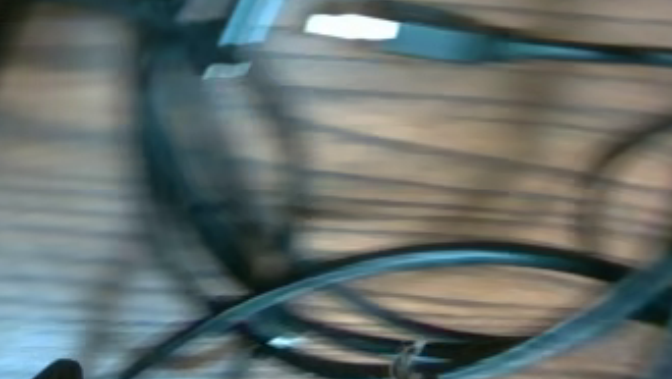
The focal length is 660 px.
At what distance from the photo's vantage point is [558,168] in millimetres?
195

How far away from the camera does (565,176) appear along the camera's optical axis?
0.197 metres

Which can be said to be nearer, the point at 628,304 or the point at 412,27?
the point at 412,27

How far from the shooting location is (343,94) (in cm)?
16.4

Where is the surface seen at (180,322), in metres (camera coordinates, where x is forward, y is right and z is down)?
(0.165, -0.040, 0.034)

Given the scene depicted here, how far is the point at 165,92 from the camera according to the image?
14.7 centimetres

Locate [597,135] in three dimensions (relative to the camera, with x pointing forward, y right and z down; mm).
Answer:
(197, 73, -15)

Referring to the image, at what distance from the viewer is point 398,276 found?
0.185 meters

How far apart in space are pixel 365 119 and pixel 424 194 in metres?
0.028

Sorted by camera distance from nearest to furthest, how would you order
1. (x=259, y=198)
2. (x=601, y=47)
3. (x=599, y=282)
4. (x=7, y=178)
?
1. (x=7, y=178)
2. (x=259, y=198)
3. (x=601, y=47)
4. (x=599, y=282)

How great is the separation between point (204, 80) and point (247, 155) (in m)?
0.021

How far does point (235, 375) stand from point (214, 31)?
9.0cm

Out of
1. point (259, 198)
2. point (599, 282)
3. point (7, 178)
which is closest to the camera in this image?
point (7, 178)

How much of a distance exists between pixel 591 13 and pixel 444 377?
0.360 ft

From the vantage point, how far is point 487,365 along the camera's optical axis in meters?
0.206

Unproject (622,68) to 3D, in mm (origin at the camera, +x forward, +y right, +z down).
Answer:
(193, 78, -34)

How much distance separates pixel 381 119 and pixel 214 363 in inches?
3.01

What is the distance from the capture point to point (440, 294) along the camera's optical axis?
0.631 feet

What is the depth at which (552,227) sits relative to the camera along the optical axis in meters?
0.200

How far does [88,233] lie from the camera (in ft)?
0.490

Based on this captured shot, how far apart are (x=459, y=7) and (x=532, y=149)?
0.152 feet

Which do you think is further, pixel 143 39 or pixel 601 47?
pixel 601 47

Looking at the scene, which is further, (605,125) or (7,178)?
(605,125)
